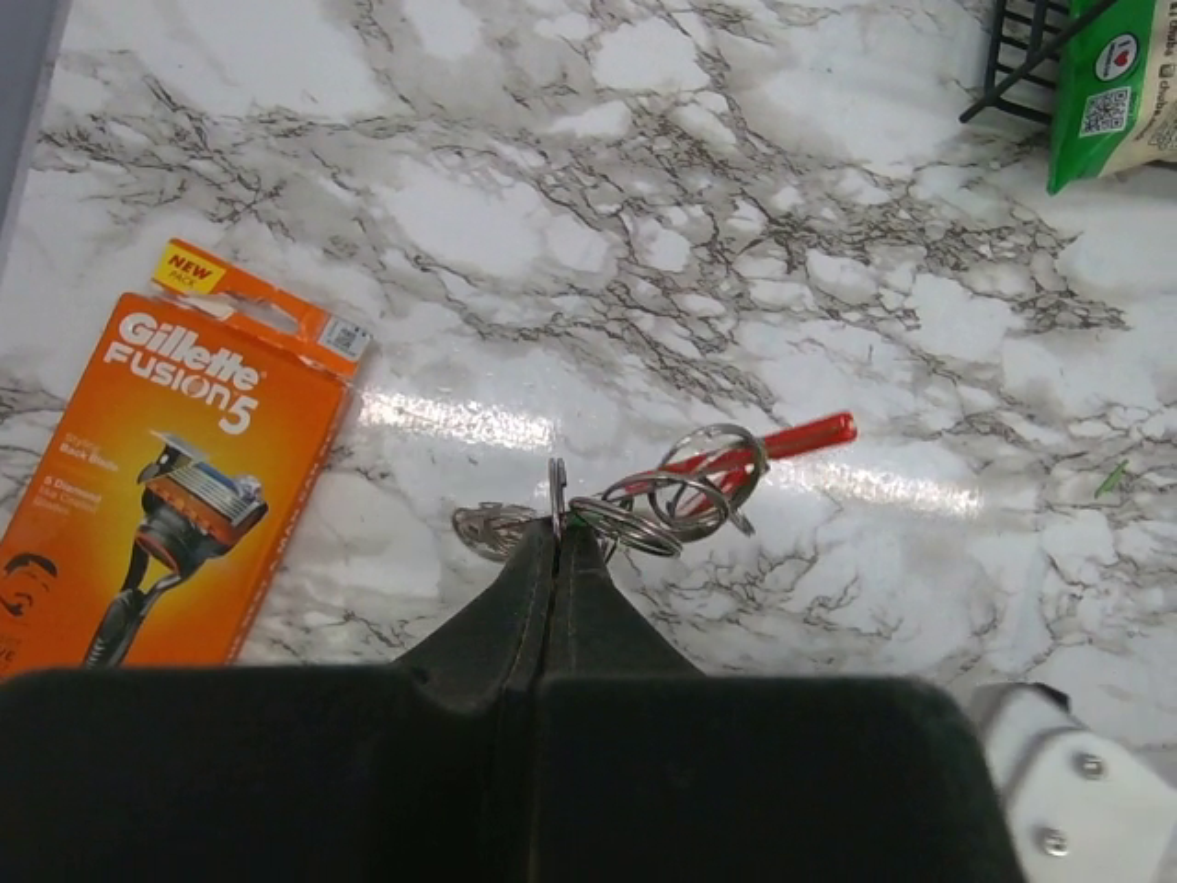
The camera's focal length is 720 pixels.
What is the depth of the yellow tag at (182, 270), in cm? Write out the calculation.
Real size ≈ 2.6 cm
Opposite edges: (160, 260), (214, 286)
Size in pixels = √((214 - 160)² + (286 - 260)²) = 60 px
Depth = focal length · real size / size in pixels = 720 · 2.6 / 60 = 31.2 cm
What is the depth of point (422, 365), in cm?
33.8
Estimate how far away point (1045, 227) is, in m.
0.383
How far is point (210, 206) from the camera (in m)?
0.330
